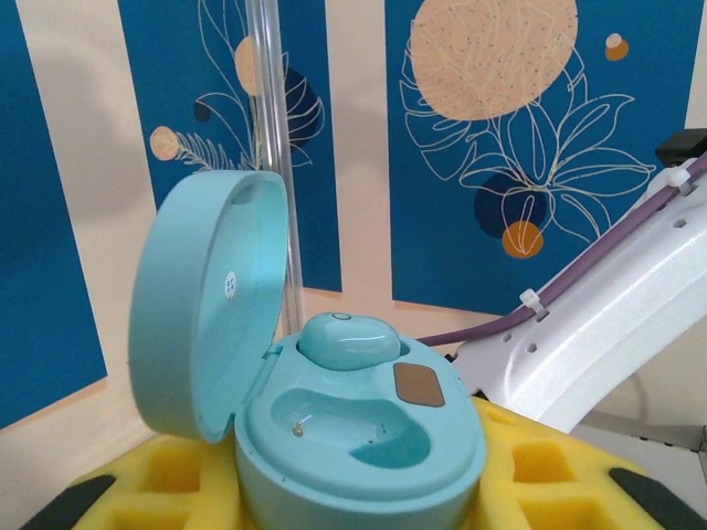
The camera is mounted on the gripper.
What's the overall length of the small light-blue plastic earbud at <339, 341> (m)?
~0.021 metres
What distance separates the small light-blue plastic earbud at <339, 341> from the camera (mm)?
~88 millimetres
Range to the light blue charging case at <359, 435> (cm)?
~7.5 centimetres
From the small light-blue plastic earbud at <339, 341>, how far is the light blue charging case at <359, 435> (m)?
~0.019 metres
